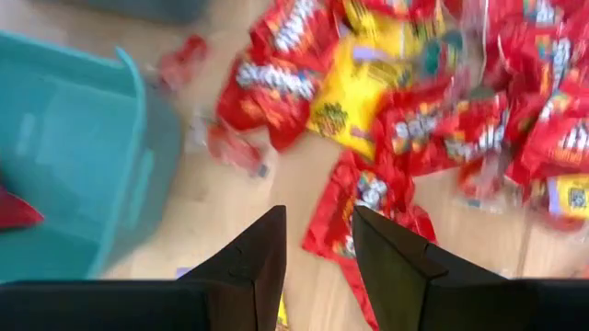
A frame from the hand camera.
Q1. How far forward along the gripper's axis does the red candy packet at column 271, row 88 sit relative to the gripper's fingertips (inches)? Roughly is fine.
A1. About 4 inches

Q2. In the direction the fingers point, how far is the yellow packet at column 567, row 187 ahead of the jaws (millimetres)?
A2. About 85 millimetres

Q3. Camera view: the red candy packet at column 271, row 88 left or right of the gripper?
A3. Left

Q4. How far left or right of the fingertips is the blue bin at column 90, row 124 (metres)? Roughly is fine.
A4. 0.17 metres to the left

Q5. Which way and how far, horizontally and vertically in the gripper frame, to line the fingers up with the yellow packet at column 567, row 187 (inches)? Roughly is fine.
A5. 7 inches to the right, then 1 inch down

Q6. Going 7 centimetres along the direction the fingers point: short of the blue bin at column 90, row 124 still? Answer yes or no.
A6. Yes

